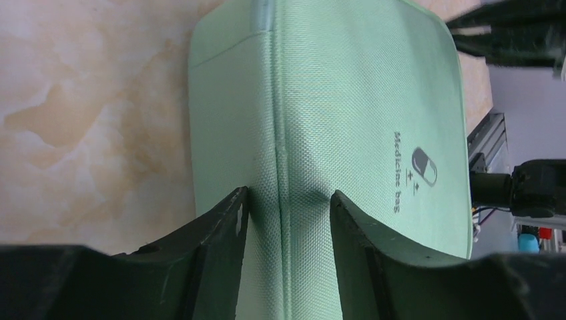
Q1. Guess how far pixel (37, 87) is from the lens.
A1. Pixel (37, 87) has a depth from the camera of 0.148 meters.

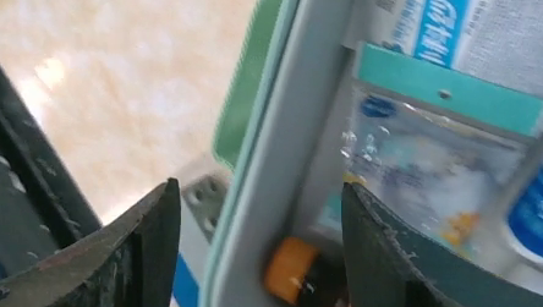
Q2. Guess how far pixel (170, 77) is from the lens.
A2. Pixel (170, 77) has a depth from the camera of 0.300 meters.

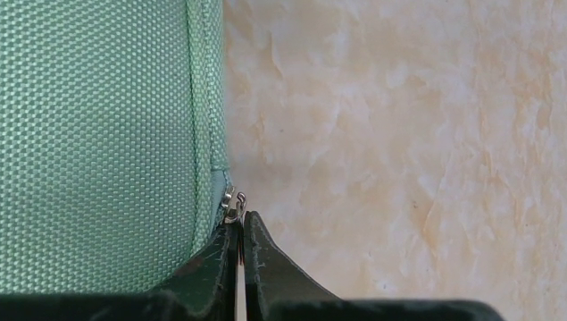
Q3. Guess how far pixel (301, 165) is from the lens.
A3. Pixel (301, 165) has a depth from the camera of 0.244 meters.

